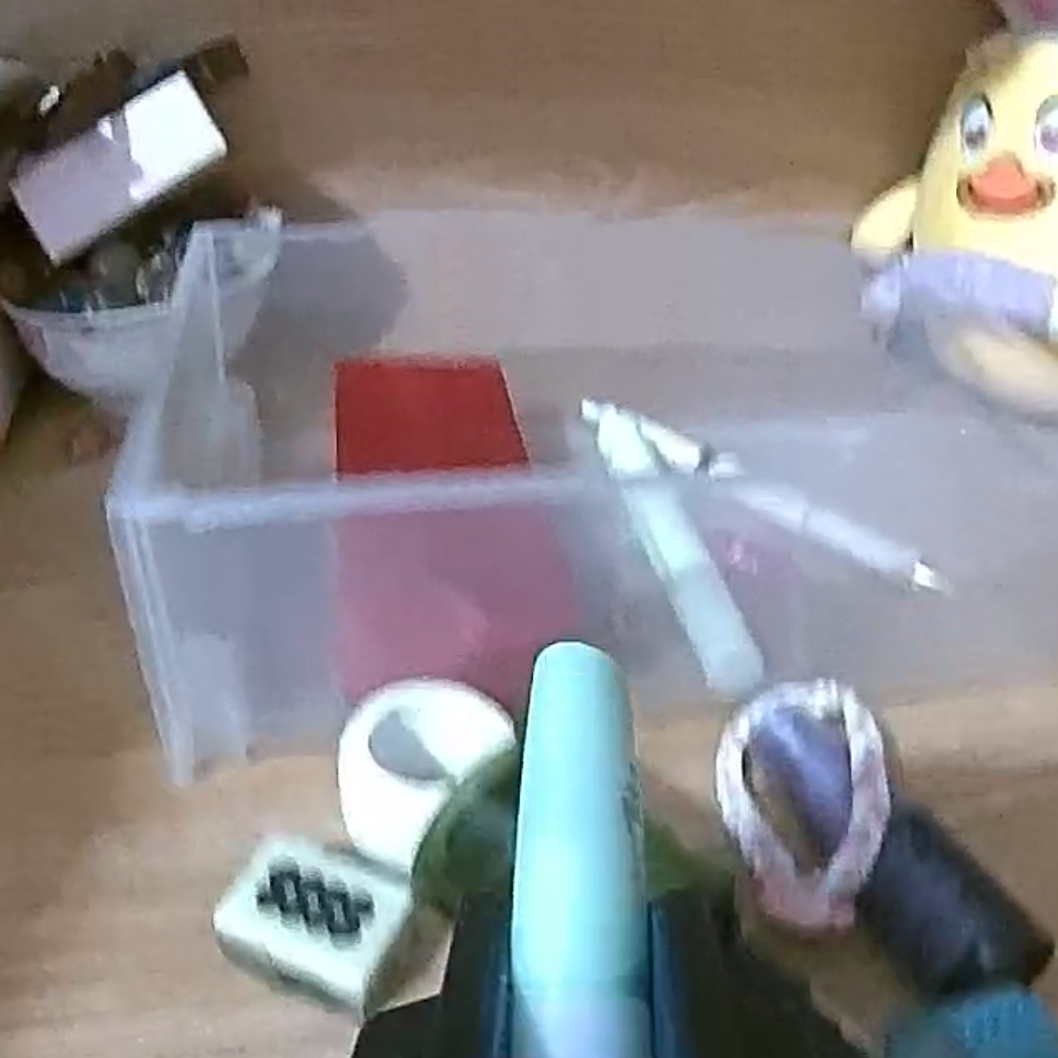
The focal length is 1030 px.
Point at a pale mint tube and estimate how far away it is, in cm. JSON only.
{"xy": [580, 923], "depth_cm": 11.1}
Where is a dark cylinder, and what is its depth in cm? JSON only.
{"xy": [955, 923], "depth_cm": 18.8}
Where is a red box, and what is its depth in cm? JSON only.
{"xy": [430, 424], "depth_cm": 29.1}
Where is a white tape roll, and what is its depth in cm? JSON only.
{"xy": [422, 748], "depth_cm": 22.4}
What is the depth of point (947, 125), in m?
0.391
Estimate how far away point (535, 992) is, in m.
0.106
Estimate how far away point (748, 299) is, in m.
0.347
